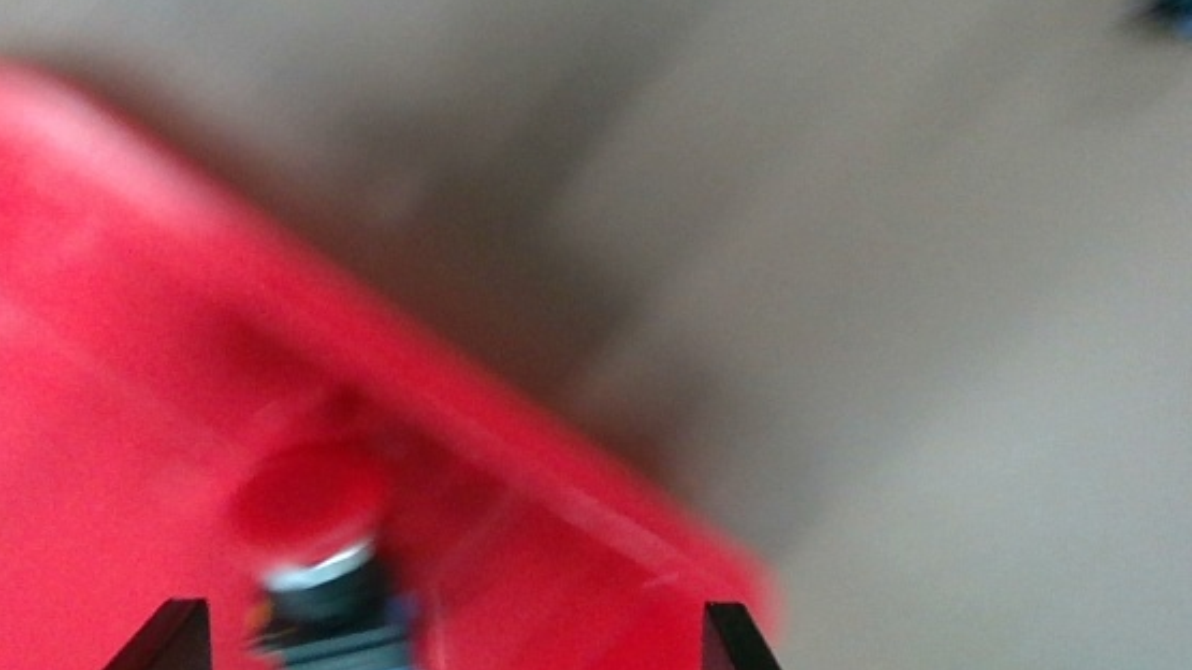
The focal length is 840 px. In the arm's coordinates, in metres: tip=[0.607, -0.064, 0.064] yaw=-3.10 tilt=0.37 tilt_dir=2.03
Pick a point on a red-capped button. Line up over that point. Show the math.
Red-capped button: at (329, 587)
Spot straight below the gripper: (431, 425)
Error right in the picture ≈ -0.030 m
Error up in the picture ≈ -0.032 m
Picture right, in the arm's axes = (cos(yaw), sin(yaw)) = (cos(-3.10), sin(-3.10)) = (-0.999, -0.042)
Picture up, in the arm's axes = (-sin(yaw), cos(yaw)) = (0.042, -0.999)
Move = error right × picture right + error up × picture up = -0.030 × (-0.999, -0.042) + (-0.032) × (0.042, -0.999) = (0.029, 0.033) m
Goal = tip + move = (0.607, -0.064) + (0.029, 0.033) = (0.636, -0.031) m
Distance to move = √(0.029² + 0.033²) = 0.044 m
Lined up already (within 0.02 m)? 0.044 ≥ 0.02, so no
